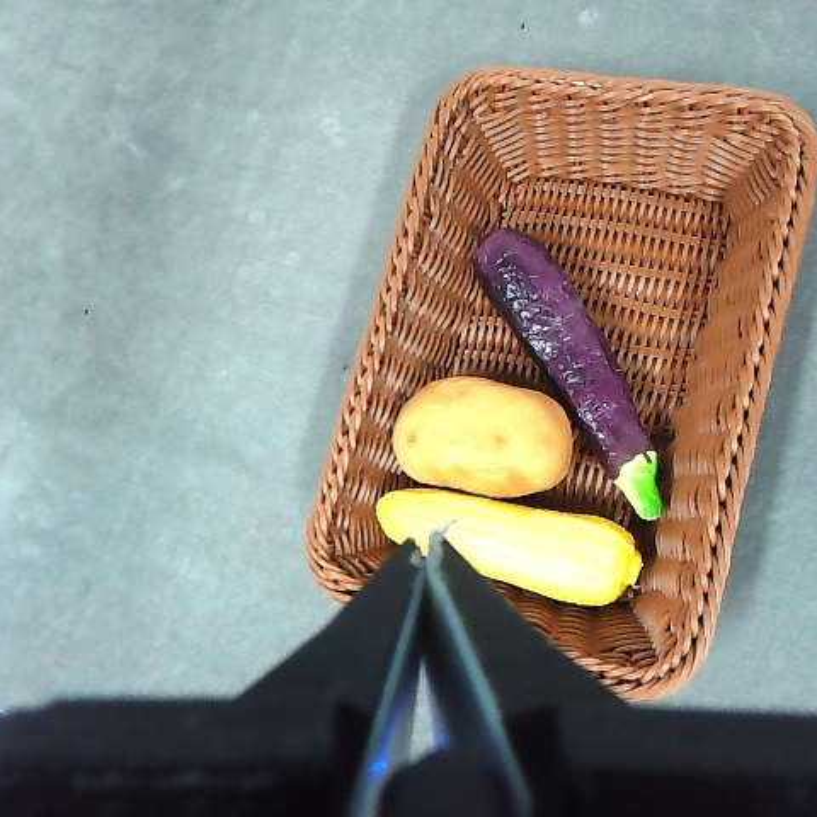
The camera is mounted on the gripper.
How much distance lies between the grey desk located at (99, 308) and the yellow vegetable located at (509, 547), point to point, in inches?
About 13.0 in.
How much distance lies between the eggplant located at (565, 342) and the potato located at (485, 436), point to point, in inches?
About 2.6 in.
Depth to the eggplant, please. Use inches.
About 15.2 in.
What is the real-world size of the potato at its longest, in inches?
About 3.5 in.
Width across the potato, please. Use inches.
About 2.2 in.
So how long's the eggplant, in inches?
About 6.0 in.
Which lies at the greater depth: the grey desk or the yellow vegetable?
The grey desk.
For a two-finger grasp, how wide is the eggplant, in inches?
About 1.2 in.
